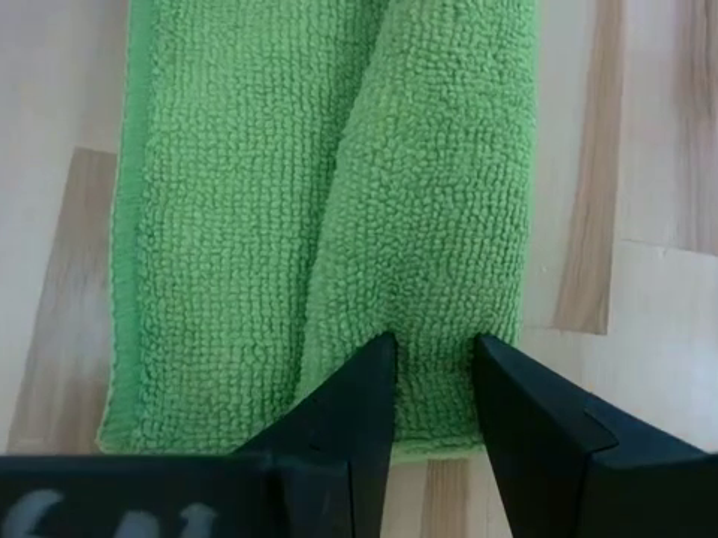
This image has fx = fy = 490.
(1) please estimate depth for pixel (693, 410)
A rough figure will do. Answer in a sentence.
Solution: The depth is 5 inches.
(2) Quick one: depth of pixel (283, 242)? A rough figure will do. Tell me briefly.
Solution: About 4 inches.
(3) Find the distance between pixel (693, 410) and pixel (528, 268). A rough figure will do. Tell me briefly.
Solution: About 2 inches.
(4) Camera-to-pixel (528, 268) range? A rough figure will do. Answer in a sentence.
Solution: I'd estimate 5 inches.
